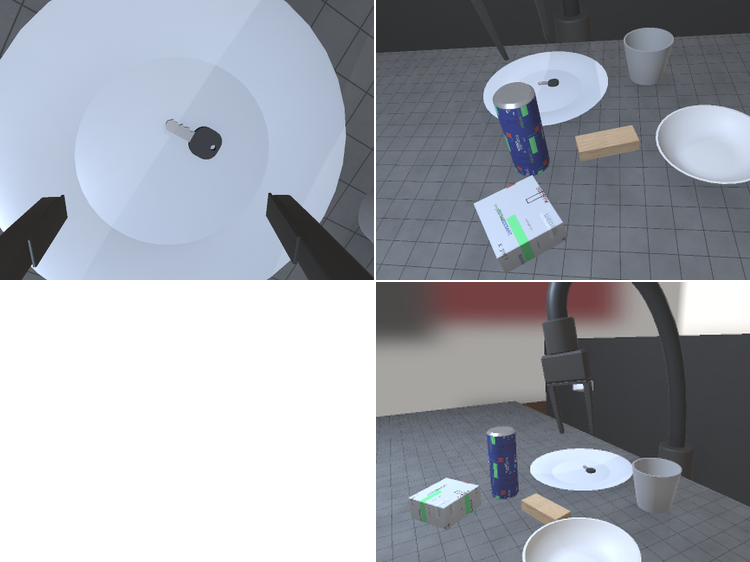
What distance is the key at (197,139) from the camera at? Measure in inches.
Around 7.0 inches
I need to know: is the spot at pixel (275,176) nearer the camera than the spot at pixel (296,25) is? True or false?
False
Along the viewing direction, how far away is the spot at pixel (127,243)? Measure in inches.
Around 7.5 inches
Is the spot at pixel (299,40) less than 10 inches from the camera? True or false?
True
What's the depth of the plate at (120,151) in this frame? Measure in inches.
Around 6.9 inches
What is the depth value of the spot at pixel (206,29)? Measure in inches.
Around 6.3 inches
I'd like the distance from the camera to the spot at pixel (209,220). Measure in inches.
Around 7.9 inches
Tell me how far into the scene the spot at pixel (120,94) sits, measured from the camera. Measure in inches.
Around 6.5 inches
